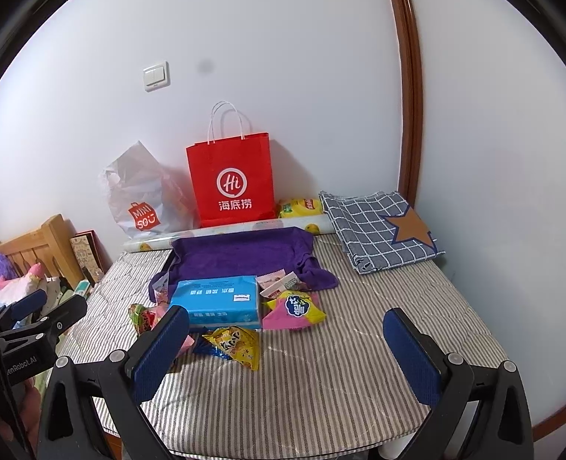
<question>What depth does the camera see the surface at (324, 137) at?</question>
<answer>Approximately 665 mm</answer>
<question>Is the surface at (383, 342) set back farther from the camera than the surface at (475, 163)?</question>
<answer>No</answer>
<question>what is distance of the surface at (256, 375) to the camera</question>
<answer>Approximately 279 mm</answer>
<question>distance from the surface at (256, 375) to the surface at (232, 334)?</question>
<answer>Approximately 76 mm</answer>
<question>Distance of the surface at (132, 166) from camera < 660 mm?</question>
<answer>Yes</answer>
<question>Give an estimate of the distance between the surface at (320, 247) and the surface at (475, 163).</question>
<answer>Approximately 466 mm</answer>
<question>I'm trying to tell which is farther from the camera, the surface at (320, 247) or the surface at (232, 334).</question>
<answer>The surface at (320, 247)</answer>
